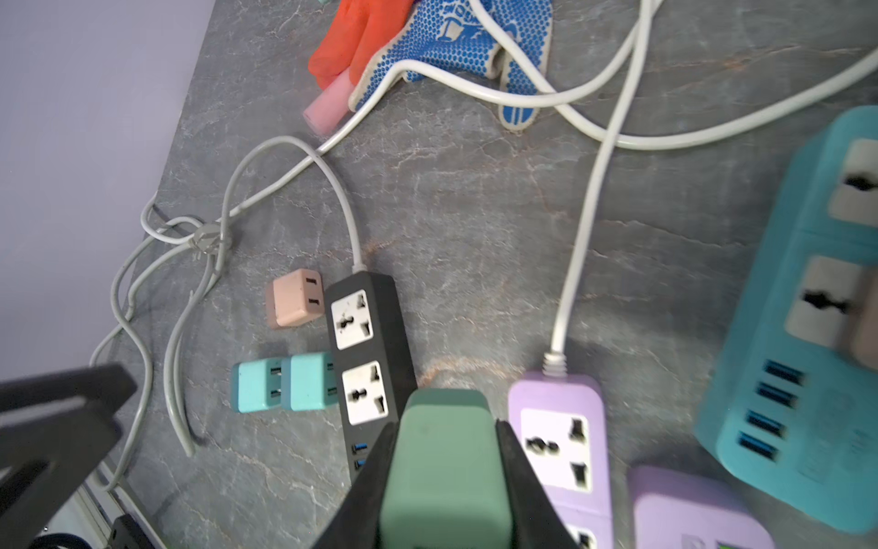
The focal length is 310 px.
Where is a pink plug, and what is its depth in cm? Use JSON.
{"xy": [324, 113], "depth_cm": 27.6}
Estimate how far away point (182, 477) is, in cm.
33.8
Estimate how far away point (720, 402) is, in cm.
14.5
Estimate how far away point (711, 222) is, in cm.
17.3
